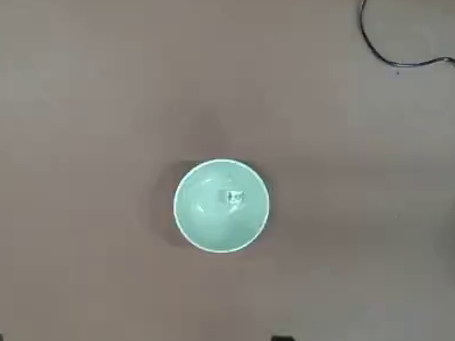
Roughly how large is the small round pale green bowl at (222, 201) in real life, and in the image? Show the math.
True size ~ 12.4 cm
Edge pixels: (173, 205), (269, 205)
Size in the image = 269 - 173 = 96 px
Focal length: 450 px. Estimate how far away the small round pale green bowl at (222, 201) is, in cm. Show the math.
Depth = focal length * true size / size in the image = 450 * 12.4 / 96 = 58.1 cm
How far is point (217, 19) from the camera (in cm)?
58.4
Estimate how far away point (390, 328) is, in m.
0.650
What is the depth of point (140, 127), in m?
0.609
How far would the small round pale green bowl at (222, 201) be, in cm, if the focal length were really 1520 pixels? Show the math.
Depth = focal length * true size / size in the image = 1520 * 12.4 / 96 = 196.3 cm
